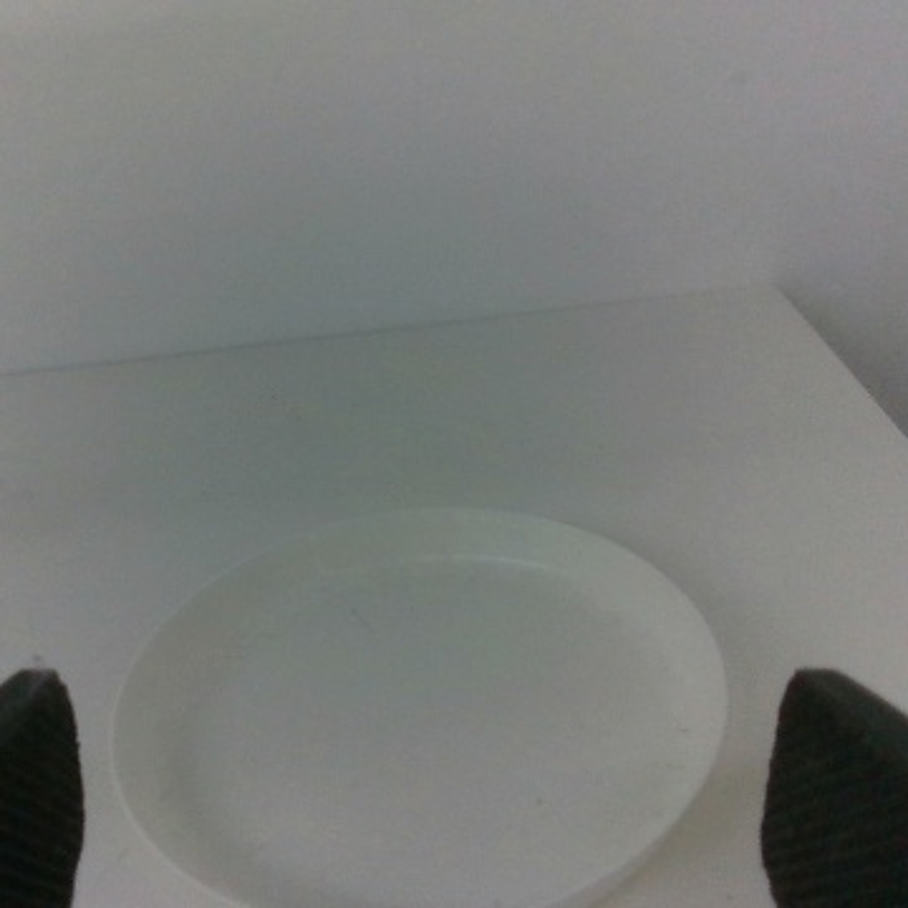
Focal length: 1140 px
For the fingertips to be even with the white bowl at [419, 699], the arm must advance 21.5 cm.
